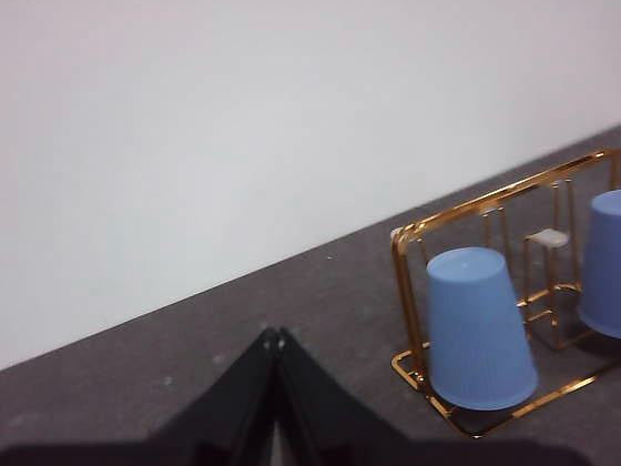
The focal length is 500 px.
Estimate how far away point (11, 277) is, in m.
0.703
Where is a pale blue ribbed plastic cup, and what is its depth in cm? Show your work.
Location: (481, 367)
Endpoints: (449, 250), (492, 410)
Size in the image = √((492 - 449)² + (410 - 250)²) = 166 px
Physical size ≈ 12.5 cm
Depth = focal length × physical size / size in the image = 500 × 12.5 / 166 = 37.7 cm
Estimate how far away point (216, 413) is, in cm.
8.7
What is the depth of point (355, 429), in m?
0.081
